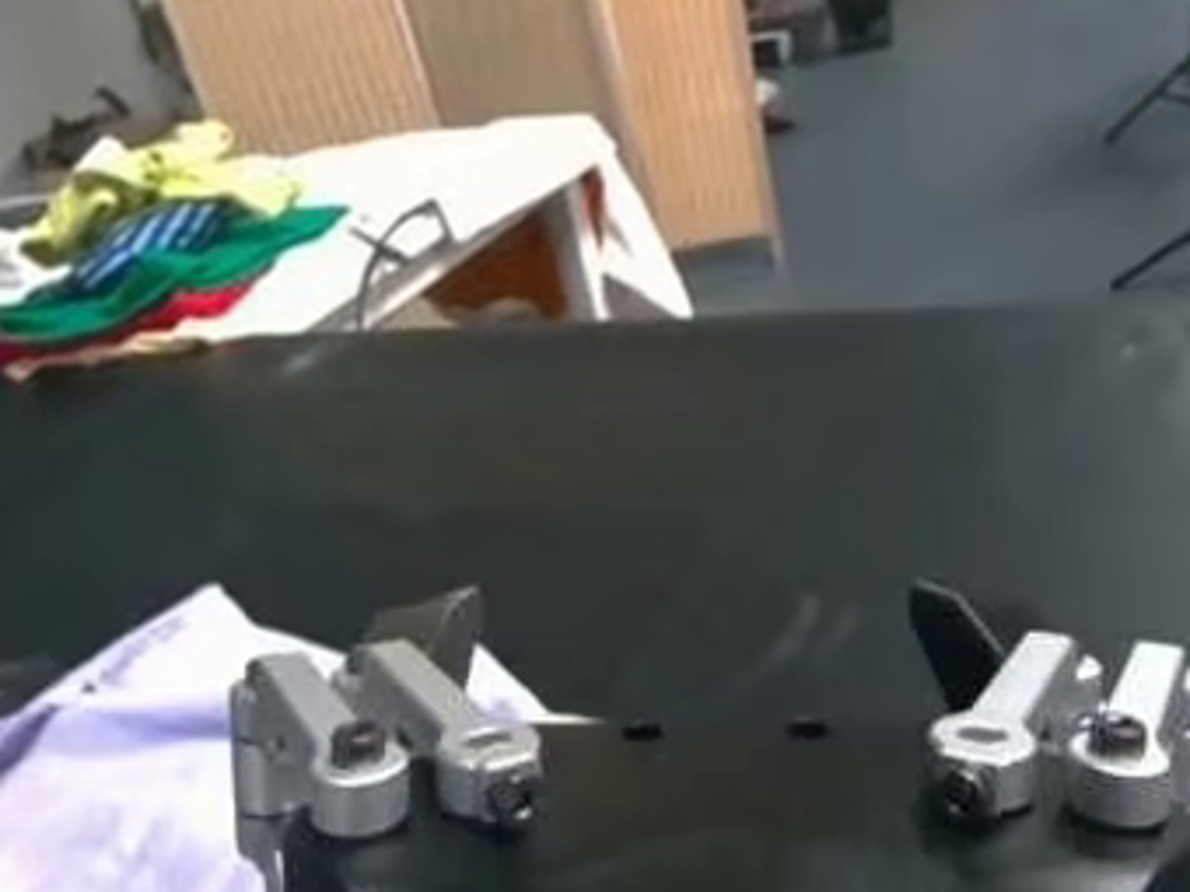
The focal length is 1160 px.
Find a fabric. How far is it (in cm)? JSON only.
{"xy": [57, 316], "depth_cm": 96.4}
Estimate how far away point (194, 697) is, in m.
0.412
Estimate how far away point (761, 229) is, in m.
2.948
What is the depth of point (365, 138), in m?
2.605
